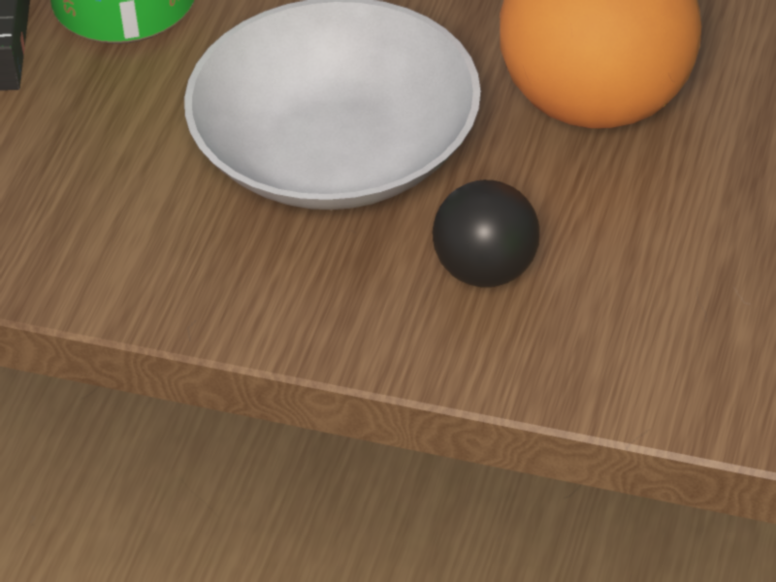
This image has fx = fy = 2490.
From where the picture was taken, the ball at (486, 233) is about 969 mm away.
The Euclidean distance from the bowl at (332, 102) to the surface at (103, 292) measures 138 mm.
The distance from the camera to the bowl at (332, 102) is 1072 mm.
The distance between the camera and the surface at (476, 35) comes out to 1103 mm.
The distance between the lens and the surface at (123, 434) is 1811 mm.
Seen from the camera, the surface at (404, 329) lies at a depth of 986 mm.
